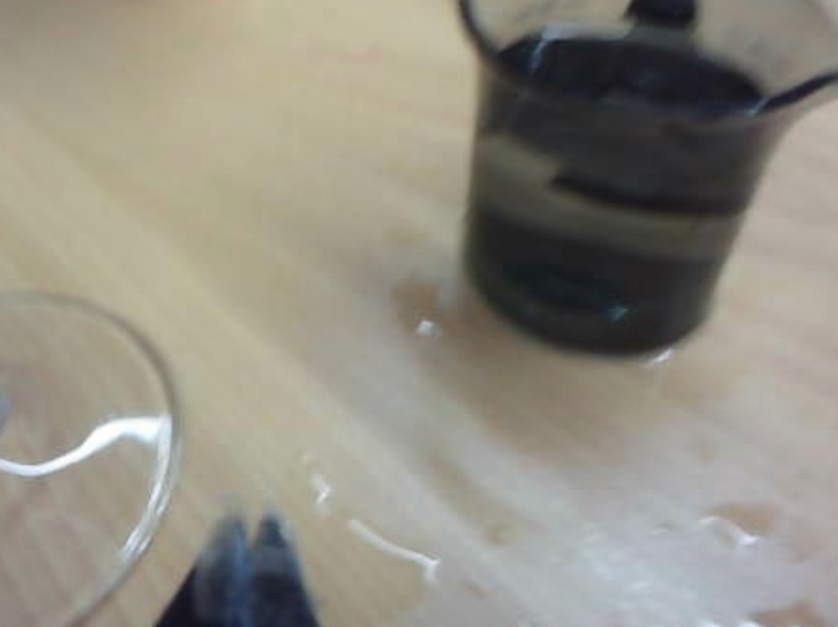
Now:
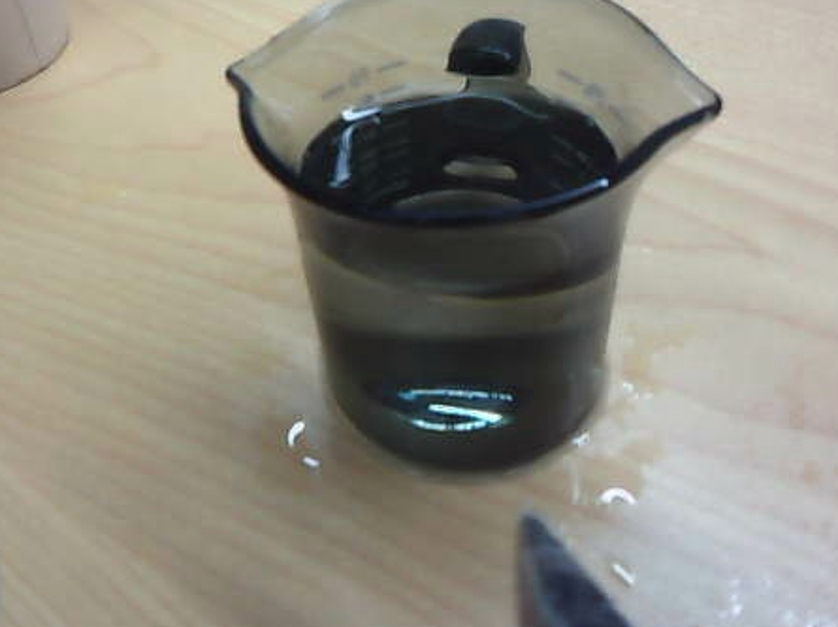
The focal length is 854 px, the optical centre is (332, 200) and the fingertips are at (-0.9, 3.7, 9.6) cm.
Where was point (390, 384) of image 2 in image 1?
[528, 260]
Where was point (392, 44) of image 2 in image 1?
out of view
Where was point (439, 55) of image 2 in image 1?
[621, 0]
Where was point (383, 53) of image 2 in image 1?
out of view
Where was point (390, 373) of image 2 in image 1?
[530, 250]
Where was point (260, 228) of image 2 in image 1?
[412, 133]
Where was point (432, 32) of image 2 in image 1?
out of view
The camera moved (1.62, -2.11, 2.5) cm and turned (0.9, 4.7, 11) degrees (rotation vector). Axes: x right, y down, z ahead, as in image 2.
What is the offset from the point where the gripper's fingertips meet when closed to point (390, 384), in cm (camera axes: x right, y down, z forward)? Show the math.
In image 1: (528, 260)
Lens distortion: small
Without the rotation = (528, 260) rotated by (-0.9, -4.7, -11) degrees = (465, 241)
Parallax in y = 241 − 384 = -143 px
Pixels from centre = 241 − 200 = 41 px
Depth = (focal length × move down − pixels from centre × move ahead) / parallax = (854 × (-2.11) − 41 × 2.5) / (-143) = (-1801.94 − 102.5) / (-143) = -1904.44 / (-143) = 13.3 cm
Right of the camera = (x − centre x) × depth / focal length = (390 − 332) × 13.3 / 854 = 0.9 cm
Down from the camera = (y − centre y) × depth / focal length = (384 − 200) × 13.3 / 854 = 2.9 cm
Offset = (right, down, depth) − fingertips = (0.9, 2.9, 13.3) − (-0.9, 3.7, 9.6) = (1.8, -0.8, 3.7) cm
Between the fingers? no
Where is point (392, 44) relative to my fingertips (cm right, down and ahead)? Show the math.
In image 1: out of view, so can't triangulate
Depth by eye ≈ 14.1 cm
Right of the camera = (x − centre x) × depth / focal length = (392 − 332) × 14.1 / 854 = 1.0 cm
Down from the camera = (y − centre y) × depth / focal length = (44 − 200) × 14.1 / 854 = -2.6 cm
Offset = (right, down, depth) − fingertips = (1.0, -2.6, 14.1) − (-0.9, 3.7, 9.6) = (1.9, -6.3, 4.5) cm
Between the fingers? no
